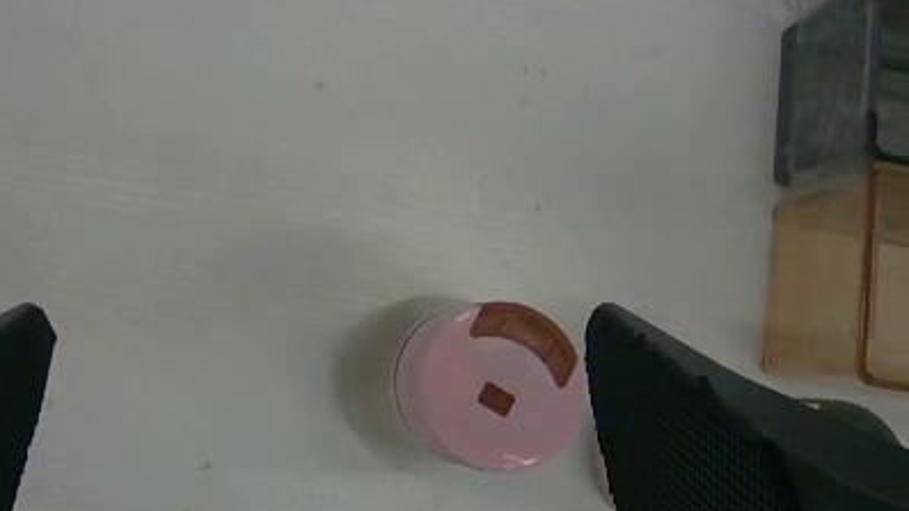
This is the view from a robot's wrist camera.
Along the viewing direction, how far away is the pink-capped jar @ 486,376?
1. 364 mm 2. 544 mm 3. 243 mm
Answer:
3
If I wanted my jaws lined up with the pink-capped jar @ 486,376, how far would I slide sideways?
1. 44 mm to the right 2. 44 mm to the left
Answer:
1
